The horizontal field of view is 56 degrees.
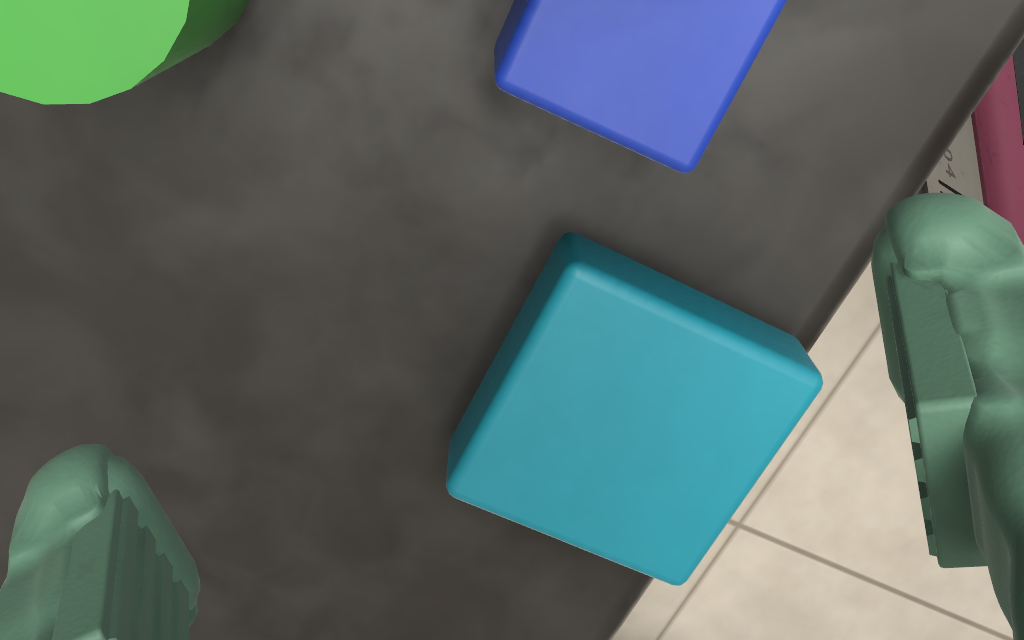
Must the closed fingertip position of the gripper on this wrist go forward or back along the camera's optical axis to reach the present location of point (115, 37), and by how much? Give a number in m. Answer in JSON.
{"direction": "forward", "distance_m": 0.058}

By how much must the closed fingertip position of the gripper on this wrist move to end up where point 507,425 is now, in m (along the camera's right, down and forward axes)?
(-0.001, 0.016, 0.131)

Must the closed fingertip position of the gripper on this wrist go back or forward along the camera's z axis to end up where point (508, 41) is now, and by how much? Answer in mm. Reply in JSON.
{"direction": "forward", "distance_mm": 75}

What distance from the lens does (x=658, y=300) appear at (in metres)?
0.254

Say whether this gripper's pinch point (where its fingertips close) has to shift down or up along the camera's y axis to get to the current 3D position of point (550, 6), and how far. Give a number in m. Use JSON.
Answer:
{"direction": "up", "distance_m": 0.078}

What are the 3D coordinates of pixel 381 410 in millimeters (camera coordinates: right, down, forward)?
(-40, 28, 297)

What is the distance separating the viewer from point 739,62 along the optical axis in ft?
0.681

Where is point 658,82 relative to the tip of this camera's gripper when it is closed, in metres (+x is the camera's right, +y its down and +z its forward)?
(0.032, -0.064, 0.074)

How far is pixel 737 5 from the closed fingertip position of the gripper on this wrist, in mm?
114

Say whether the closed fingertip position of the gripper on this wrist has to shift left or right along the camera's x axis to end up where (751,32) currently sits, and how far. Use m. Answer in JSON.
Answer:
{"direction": "right", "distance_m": 0.051}

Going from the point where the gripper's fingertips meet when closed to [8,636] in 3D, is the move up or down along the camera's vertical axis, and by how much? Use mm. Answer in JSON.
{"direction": "down", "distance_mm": 23}

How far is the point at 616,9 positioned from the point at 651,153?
3.2 cm

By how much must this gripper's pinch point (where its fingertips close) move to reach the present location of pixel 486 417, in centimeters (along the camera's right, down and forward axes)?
(-0.7, 1.4, 13.1)

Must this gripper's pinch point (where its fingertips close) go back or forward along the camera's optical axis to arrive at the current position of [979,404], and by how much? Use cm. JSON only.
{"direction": "back", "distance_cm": 4.5}

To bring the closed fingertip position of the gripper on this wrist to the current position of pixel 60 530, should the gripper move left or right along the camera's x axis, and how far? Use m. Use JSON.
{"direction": "left", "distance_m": 0.056}

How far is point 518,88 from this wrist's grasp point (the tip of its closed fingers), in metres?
0.097

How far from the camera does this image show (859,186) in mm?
271

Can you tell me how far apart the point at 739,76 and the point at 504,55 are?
51 mm

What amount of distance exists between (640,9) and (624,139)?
0.091ft

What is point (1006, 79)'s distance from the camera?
776 millimetres
